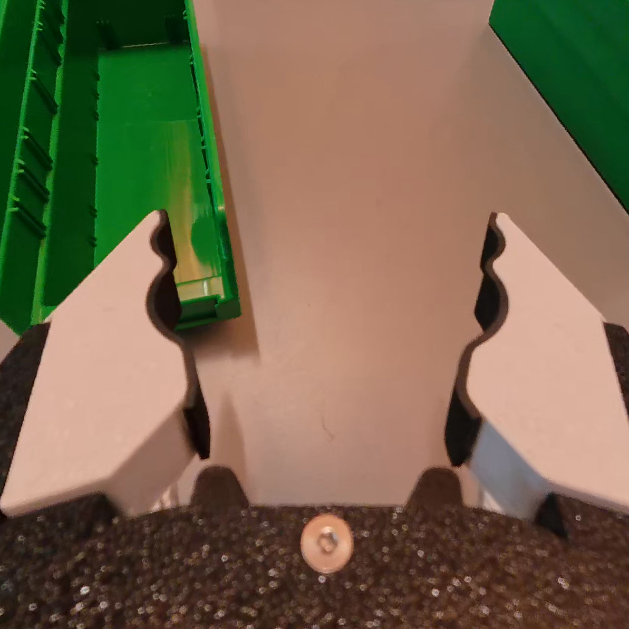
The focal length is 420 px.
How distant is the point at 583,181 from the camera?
12.14 inches

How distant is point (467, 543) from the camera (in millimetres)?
54

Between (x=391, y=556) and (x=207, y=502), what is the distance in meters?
0.025

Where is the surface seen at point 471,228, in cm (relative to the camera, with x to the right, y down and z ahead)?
(11.1, -6.3, 29.0)

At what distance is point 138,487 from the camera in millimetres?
69

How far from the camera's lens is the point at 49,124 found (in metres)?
0.245

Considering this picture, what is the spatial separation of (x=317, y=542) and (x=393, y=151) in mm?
308

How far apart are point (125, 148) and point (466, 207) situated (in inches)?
10.08

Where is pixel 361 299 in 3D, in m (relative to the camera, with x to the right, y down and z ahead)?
(0.031, -0.013, 0.269)

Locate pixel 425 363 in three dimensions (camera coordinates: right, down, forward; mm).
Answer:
(66, 26, 256)

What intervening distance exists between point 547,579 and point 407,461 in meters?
0.193

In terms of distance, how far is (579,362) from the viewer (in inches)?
3.09

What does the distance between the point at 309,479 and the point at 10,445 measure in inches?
7.11

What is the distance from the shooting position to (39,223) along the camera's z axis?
21.5cm

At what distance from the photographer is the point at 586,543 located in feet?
0.188

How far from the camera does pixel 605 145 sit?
296 millimetres

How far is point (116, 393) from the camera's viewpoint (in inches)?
3.00
